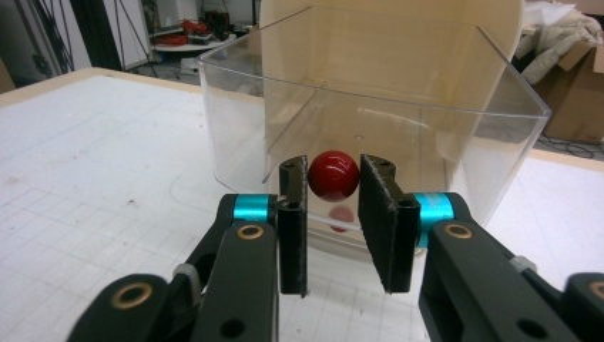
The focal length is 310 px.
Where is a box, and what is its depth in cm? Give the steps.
Position in the image: (569, 89)
Opposite edges: (569, 50), (569, 140)
Apparent size = 140 - 50 = 90 px
True size ≈ 47.5 cm
Distance = focal length × true size / apparent size = 310 × 47.5 / 90 = 163.6 cm
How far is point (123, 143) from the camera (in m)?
0.367
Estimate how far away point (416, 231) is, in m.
0.075
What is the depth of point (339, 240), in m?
0.260
